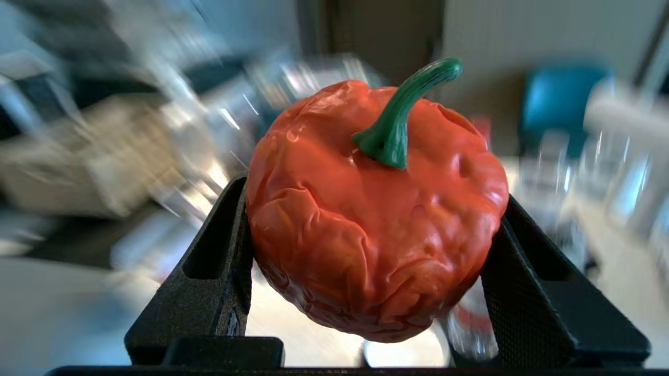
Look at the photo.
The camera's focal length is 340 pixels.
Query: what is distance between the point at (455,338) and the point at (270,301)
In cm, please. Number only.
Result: 27.6
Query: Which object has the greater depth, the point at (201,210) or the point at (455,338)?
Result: point at (201,210)
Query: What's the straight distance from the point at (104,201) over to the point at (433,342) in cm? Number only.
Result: 71.5
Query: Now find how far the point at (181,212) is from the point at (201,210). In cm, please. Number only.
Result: 5.1
